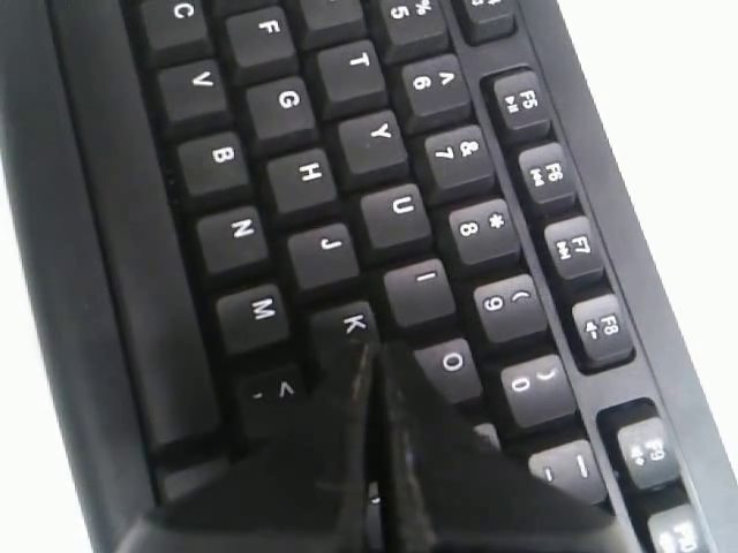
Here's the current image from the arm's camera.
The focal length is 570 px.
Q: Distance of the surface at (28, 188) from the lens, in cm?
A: Looks like 13.9 cm.
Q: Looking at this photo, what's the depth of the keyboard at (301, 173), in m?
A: Depth: 0.138 m.
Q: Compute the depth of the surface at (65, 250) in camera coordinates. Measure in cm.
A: The depth is 13.6 cm.
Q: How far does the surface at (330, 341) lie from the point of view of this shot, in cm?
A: Its depth is about 13.0 cm.
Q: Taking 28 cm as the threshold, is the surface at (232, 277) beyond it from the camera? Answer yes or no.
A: no
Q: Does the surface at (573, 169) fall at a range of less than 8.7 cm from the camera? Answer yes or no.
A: no
